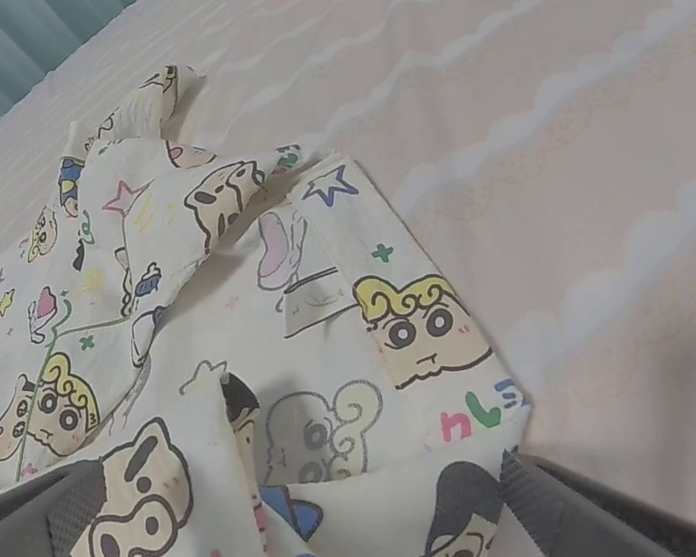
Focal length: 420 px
[INFO] point 373,385 vs point 488,5 closest: point 373,385
[INFO] point 217,394 depth (from camera): 11.8 cm
[INFO] point 639,422 camera depth: 10.5 cm
[INFO] point 402,61 observed depth: 22.9 cm
[INFO] depth to point 659,411: 10.4 cm
[INFO] depth of point 217,209: 17.7 cm
[INFO] point 217,394–point 373,385 distance: 4.7 cm
[INFO] dist point 488,5 to point 217,209: 21.1 cm
